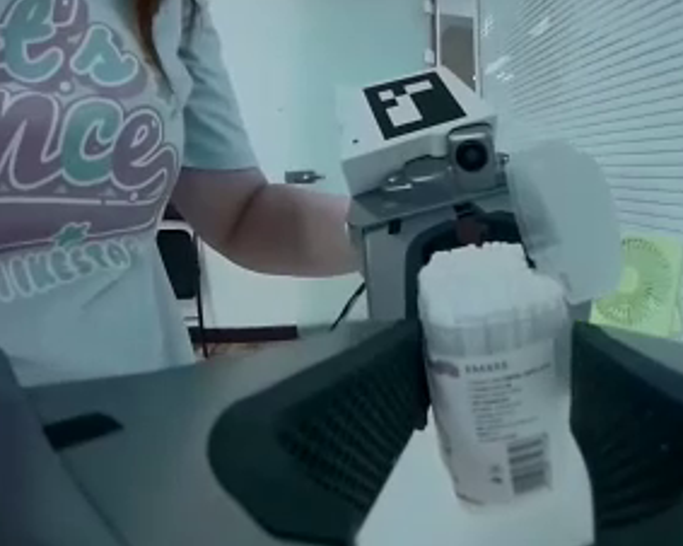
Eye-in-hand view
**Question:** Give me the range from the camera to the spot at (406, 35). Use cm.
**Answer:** approx. 195 cm

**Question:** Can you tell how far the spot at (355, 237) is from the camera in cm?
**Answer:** approx. 21 cm

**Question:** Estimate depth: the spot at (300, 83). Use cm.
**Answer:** approx. 217 cm

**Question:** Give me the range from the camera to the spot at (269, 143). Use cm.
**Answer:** approx. 232 cm

